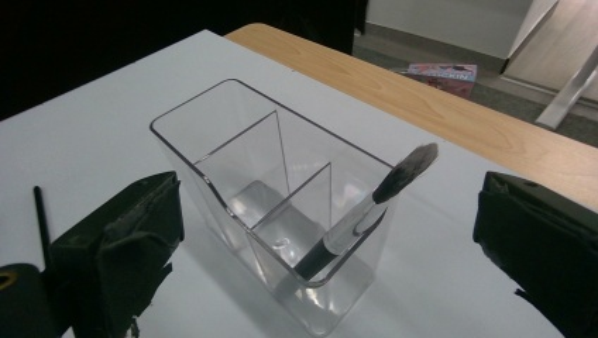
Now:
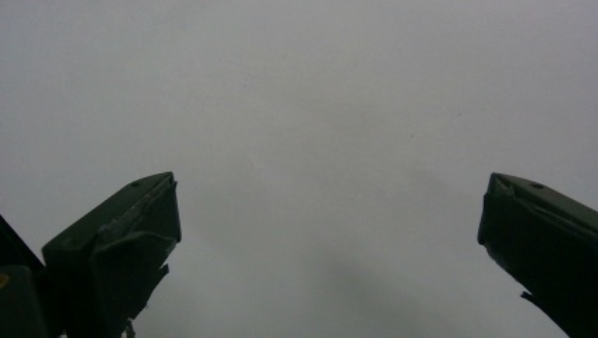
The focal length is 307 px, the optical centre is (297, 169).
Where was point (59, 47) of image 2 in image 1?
out of view
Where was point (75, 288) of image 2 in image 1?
on the gripper
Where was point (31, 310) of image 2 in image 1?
on the gripper
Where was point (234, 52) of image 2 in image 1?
out of view
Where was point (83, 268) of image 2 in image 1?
on the gripper
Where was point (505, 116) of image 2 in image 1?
out of view
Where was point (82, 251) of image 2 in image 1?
on the gripper
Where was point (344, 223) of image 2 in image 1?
out of view
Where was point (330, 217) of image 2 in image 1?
out of view
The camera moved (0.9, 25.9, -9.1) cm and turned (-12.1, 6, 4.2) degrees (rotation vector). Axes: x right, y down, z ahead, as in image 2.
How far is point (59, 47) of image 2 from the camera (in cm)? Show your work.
Match in image 1: out of view, so can't triangulate
Depth by eye: about 24.3 cm
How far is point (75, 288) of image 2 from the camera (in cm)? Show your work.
Match in image 1: it moves with the camera, so can't triangulate
Depth by eye: about 5.7 cm
